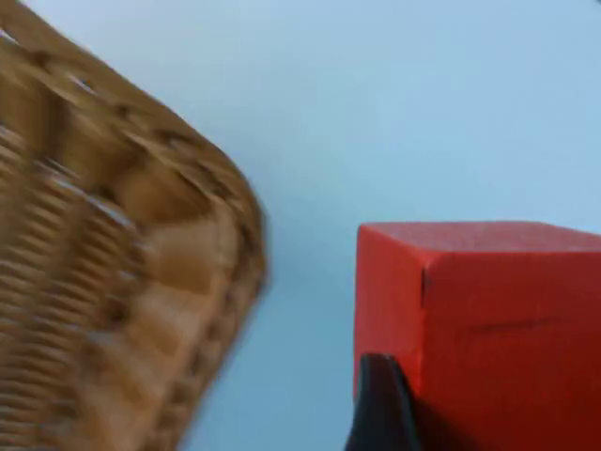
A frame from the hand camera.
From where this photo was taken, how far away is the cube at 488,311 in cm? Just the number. 9.7
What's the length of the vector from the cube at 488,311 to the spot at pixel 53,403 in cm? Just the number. 27.7
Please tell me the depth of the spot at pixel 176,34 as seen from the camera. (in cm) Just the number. 32.6
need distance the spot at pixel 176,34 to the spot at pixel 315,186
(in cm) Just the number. 11.7
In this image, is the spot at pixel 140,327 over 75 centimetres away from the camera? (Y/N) N
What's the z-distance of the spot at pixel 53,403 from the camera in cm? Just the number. 30.8
